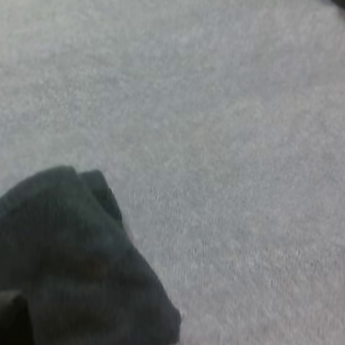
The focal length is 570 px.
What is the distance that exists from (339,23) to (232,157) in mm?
178

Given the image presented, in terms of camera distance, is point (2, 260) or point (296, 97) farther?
point (296, 97)

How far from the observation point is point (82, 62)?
0.536 metres

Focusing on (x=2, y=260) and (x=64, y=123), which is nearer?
(x=2, y=260)

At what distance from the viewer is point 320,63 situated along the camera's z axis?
20.88 inches

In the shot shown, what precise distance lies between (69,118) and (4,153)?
64 mm

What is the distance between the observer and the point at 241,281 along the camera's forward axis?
44.0cm

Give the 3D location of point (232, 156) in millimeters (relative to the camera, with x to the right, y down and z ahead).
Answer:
(51, -14, 489)

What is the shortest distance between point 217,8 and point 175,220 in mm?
225

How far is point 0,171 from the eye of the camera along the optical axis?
48.7 cm

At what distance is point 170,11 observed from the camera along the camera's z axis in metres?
0.560

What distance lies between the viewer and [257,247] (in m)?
0.453

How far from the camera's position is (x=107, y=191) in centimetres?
45.3

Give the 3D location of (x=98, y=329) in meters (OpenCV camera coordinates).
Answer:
(-0.050, 0.106, 0.386)

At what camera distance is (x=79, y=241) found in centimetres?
40.5

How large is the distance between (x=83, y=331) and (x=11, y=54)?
28.3cm

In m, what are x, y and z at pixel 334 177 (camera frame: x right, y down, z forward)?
(0.134, 0.005, 0.478)

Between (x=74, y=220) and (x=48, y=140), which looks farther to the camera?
(x=48, y=140)

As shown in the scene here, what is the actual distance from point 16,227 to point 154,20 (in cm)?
25.4

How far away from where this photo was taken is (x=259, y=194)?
18.63 inches

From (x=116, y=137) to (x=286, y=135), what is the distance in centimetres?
14.8
